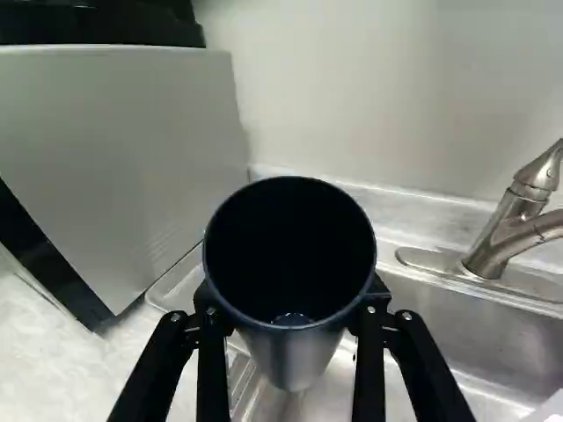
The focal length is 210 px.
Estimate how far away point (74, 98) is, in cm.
17.2
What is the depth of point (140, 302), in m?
0.305
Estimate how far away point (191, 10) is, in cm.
29.7
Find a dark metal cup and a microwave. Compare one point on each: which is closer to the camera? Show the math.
Dark metal cup: pixel (289, 258), depth ≈ 16.7 cm
Microwave: pixel (133, 166), depth ≈ 23.3 cm
Comparison: 16.7 < 23.3
Answer: dark metal cup
